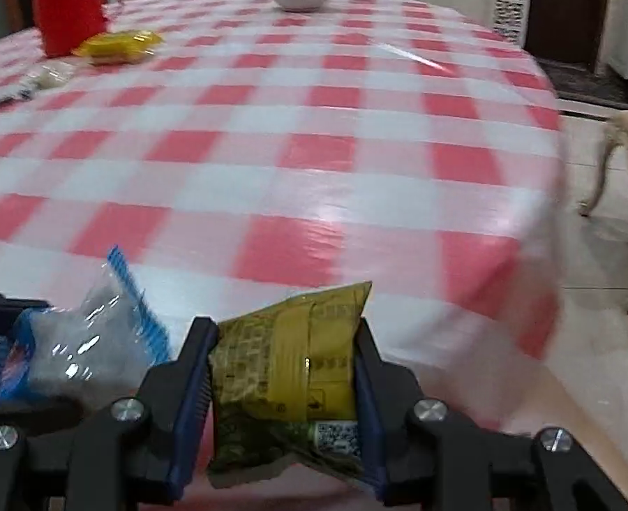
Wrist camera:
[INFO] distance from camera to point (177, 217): 263 mm
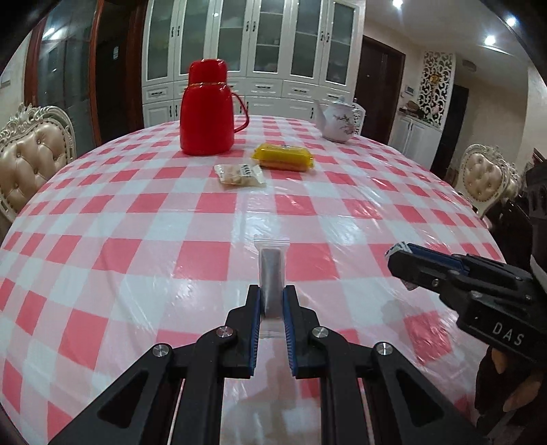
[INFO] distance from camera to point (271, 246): 137 mm
